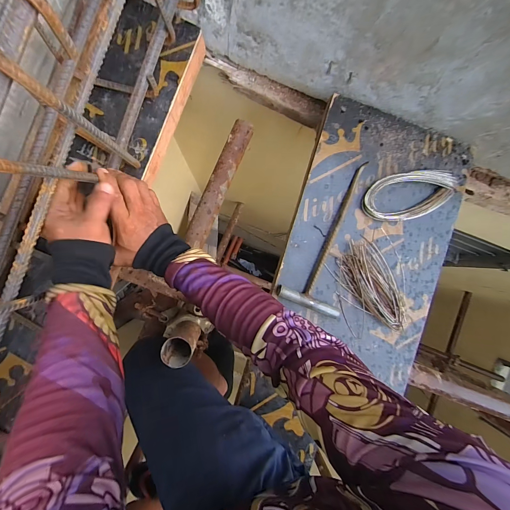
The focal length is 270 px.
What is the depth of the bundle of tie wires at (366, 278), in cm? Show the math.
Edges: (346, 249), (404, 325)
Actual size parallel to the image plane ≈ 17.5 cm
Size in pixels = sqrt((404 - 346)^2 + (325 - 249)^2) = 96 px
Depth = focal length * actual size / size in pixels = 270 * 17.5 / 96 = 49.2 cm
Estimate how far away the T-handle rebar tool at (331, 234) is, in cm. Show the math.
Edges: (363, 163), (334, 318)
Actual size parallel to the image plane ≈ 28.5 cm
Size in pixels = sqrt((363 - 334)^2 + (318 - 163)^2) = 158 px
Depth = focal length * actual size / size in pixels = 270 * 28.5 / 158 = 48.7 cm
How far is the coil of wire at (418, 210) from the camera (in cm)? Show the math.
Edges: (361, 203), (461, 186)
Actual size parallel to the image plane ≈ 18.8 cm
Size in pixels = sqrt((461 - 361)^2 + (203 - 186)^2) = 101 px
Depth = focal length * actual size / size in pixels = 270 * 18.8 / 101 = 50.3 cm
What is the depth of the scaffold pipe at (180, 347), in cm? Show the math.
Edges: (192, 321), (169, 367)
Actual size parallel to the image plane ≈ 8.9 cm
Size in pixels = sqrt((192 - 169)^2 + (367 - 321)^2) = 51 px
Depth = focal length * actual size / size in pixels = 270 * 8.9 / 51 = 47.1 cm
